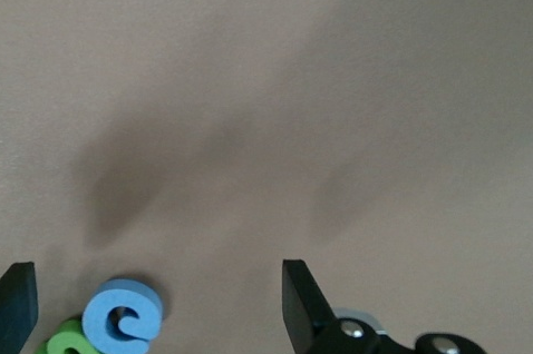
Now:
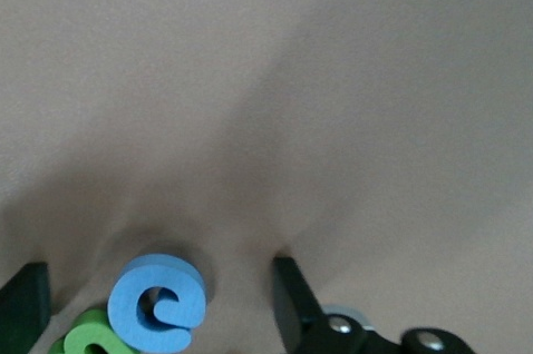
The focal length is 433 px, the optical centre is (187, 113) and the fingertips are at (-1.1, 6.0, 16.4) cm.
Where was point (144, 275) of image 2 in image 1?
[112, 297]
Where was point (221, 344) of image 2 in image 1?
[174, 352]
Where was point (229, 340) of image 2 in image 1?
[181, 349]
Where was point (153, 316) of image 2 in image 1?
[118, 329]
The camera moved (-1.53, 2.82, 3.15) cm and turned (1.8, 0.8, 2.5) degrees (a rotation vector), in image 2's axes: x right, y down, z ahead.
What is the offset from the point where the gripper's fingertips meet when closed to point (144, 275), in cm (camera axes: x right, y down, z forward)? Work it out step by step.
Same point in image 1: (112, 297)
Lens distortion: small
Corrected for the turn = (112, 297) rotated by (-1.8, -0.8, -2.5) degrees = (113, 317)
Disparity in y = 317 - 275 = 42 px
Pixels from centre = 317 - 113 = 204 px
Depth = (focal length * move down - pixels from centre * move ahead) / disparity = (433 * 2.82 - 204 * 3.15) / 42 = (1221.06 - 642.6) / 42 = 578.46 / 42 = 13.8 cm
Right of the camera = (x - centre x) * depth / focal length = (144 - 187) * 13.8 / 433 = -1.4 cm
Down from the camera = (y - centre y) * depth / focal length = (275 - 113) * 13.8 / 433 = 5.2 cm
From the fingertips = (right, down, depth) - fingertips = (-1.4, 5.2, 13.8) - (-1.1, 6.0, 16.4) = (-0.3, -0.8, -2.6) cm
Between the fingers? maybe
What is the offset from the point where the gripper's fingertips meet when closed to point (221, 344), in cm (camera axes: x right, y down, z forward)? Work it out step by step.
Same point in image 1: (174, 352)
Lens distortion: small
Corrected for the turn = (174, 352) rotated by (-1.8, -0.8, -2.5) degrees = (179, 371)
Disparity in x = 179 - 221 = -42 px
Pixels from centre = 179 - 187 = -8 px
Depth = (focal length * move right - pixels from centre * move ahead) / disparity = (433 * (-1.53) - (-8) * 3.15) / (-42) = (-662.49 - (-25.2)) / (-42) = -637.29 / (-42) = 15.2 cm
Right of the camera = (x - centre x) * depth / focal length = (221 - 187) * 15.2 / 433 = 1.2 cm
Down from the camera = (y - centre y) * depth / focal length = (344 - 113) * 15.2 / 433 = 8.1 cm
From the fingertips = (right, down, depth) - fingertips = (1.2, 8.1, 15.2) - (-1.1, 6.0, 16.4) = (2.3, 2.1, -1.2) cm
Between the fingers? no
